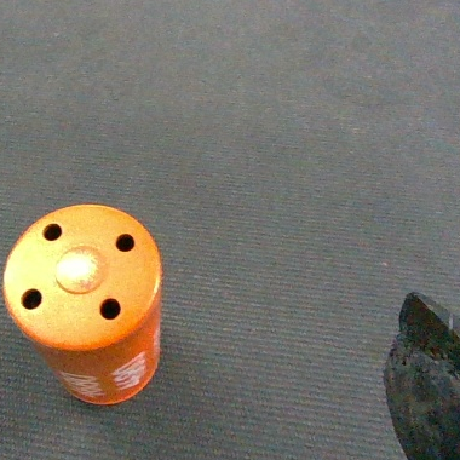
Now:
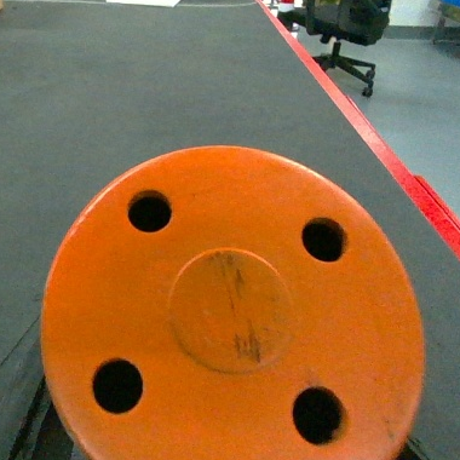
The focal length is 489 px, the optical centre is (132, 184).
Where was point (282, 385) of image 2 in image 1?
moved
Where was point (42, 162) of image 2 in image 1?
[116, 14]
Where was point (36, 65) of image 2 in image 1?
out of view
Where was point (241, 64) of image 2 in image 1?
out of view
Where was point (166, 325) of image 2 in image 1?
moved
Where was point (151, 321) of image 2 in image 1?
moved
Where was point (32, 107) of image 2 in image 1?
out of view
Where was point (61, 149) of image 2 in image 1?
out of view
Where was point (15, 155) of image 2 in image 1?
out of view
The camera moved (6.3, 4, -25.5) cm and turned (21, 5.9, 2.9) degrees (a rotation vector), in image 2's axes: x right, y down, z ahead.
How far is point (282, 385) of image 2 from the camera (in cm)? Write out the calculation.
Match in image 1: it moved, so can't triangulate
Estimated depth ~ 7.0 cm
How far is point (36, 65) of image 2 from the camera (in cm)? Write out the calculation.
Match in image 1: out of view, so can't triangulate
Estimated depth ~ 95.6 cm
